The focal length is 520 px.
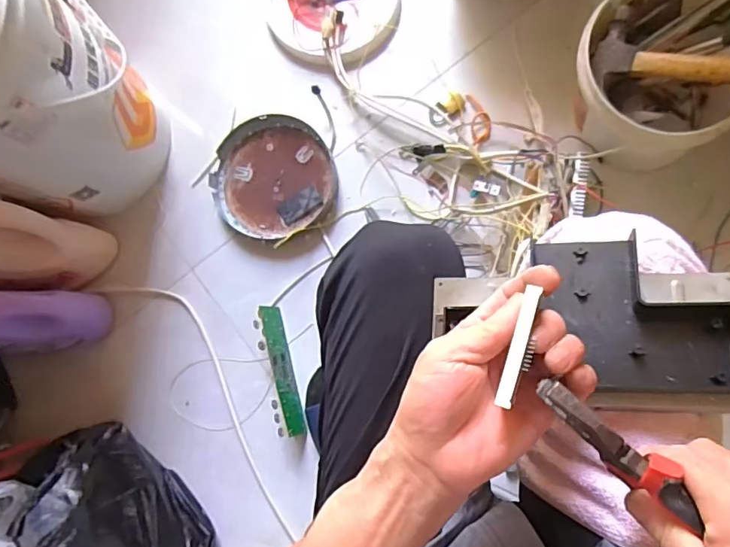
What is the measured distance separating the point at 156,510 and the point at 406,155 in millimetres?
650

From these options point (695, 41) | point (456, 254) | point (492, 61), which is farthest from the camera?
point (492, 61)

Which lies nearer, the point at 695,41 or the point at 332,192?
the point at 695,41

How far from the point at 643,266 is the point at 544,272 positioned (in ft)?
0.454

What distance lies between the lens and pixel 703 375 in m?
0.332

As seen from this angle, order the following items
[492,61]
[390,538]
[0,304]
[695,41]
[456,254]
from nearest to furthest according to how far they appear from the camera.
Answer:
[390,538], [456,254], [695,41], [0,304], [492,61]

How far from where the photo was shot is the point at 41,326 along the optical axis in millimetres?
795

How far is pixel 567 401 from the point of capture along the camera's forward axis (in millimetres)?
257

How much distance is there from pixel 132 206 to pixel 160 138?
0.119m

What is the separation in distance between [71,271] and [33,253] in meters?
0.076

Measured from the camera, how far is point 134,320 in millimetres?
898

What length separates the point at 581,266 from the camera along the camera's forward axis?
0.389 meters

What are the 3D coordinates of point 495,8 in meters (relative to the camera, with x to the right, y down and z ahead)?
(0.221, -0.432, 0.874)

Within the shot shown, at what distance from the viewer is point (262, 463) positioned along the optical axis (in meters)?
0.821

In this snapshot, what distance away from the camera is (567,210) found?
2.384 ft

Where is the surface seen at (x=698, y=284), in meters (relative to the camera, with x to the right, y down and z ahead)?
(0.253, 0.008, 0.359)

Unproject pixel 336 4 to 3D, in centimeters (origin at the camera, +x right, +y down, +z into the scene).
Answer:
(-3.6, -42.3, 88.1)

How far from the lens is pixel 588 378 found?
11.07 inches

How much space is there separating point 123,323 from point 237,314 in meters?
0.192

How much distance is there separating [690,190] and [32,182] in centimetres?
93.9

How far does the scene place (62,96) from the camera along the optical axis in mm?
700

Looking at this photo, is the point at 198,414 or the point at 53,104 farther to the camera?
the point at 198,414

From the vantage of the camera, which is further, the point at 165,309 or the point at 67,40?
the point at 165,309
